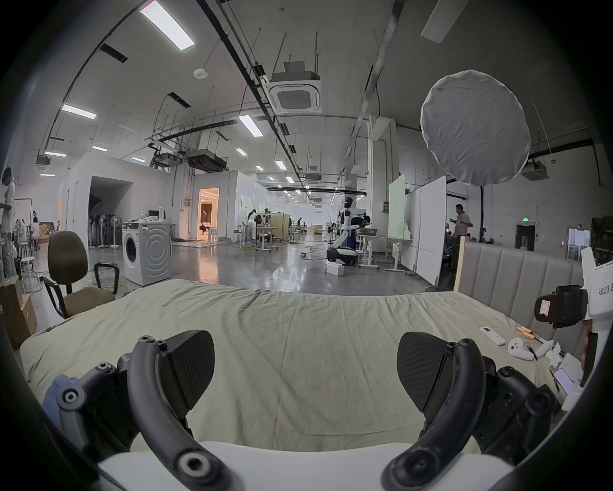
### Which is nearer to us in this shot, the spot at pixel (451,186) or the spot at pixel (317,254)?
spot at pixel (317,254)

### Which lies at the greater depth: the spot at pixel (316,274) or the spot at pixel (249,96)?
spot at pixel (249,96)

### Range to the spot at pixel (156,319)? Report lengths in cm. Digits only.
49

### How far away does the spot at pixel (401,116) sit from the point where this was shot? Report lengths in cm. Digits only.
457

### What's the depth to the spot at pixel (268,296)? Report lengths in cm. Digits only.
91

